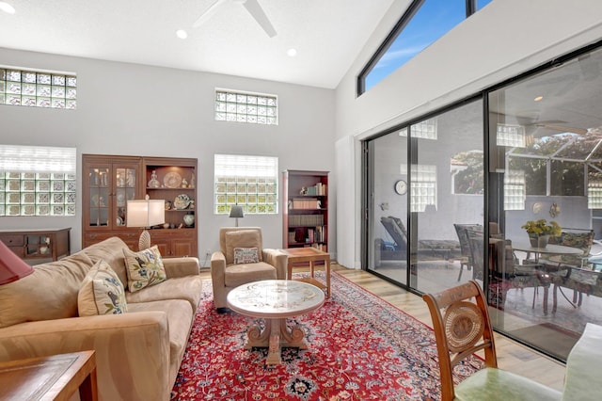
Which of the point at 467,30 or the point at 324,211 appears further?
the point at 324,211

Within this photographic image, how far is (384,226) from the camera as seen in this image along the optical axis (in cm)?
448

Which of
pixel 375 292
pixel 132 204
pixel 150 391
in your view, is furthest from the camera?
pixel 375 292

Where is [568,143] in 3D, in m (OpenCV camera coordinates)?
(2.08, -0.44, 2.08)

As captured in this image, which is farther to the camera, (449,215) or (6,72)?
(6,72)

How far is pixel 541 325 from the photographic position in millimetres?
2277

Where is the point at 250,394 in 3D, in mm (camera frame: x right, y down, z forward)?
(-329, 1270, 1752)

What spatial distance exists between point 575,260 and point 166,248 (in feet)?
17.0

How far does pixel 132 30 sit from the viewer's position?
4.02 meters

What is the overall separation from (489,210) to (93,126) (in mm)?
5881

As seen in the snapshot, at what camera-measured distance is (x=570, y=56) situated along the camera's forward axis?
2016 mm

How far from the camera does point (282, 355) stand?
7.20ft

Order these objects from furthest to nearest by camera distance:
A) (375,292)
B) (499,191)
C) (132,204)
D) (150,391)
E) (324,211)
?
(324,211)
(375,292)
(132,204)
(499,191)
(150,391)

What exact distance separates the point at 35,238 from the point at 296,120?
483 centimetres

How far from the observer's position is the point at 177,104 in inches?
194

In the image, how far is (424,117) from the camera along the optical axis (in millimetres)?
3566

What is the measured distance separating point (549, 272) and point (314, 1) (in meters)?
4.03

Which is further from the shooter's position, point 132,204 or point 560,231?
point 132,204

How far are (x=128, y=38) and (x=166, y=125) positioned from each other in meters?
1.38

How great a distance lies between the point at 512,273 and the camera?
8.15 ft

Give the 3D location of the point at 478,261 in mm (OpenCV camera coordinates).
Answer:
(1875, 641, 2834)

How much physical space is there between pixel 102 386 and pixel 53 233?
3.89 m

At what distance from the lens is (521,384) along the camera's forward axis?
3.74ft
